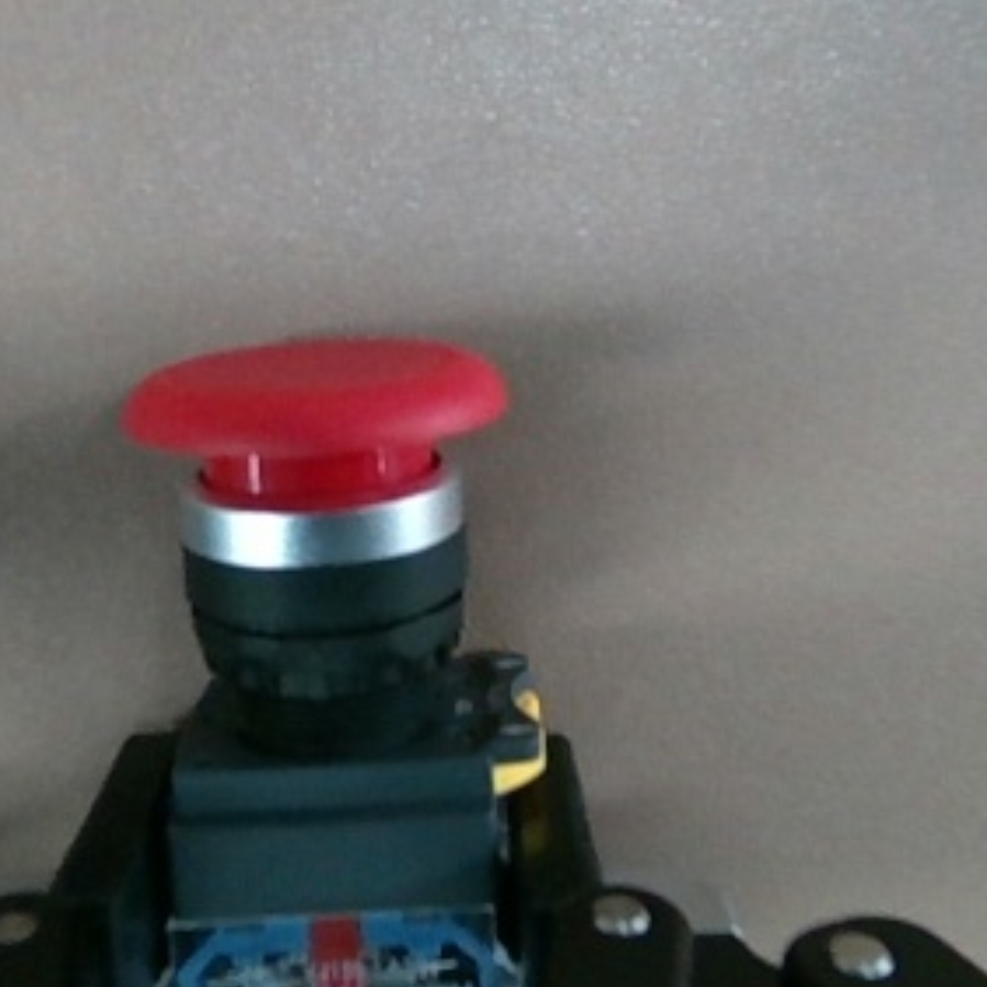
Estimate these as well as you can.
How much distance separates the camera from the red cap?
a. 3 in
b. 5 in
b
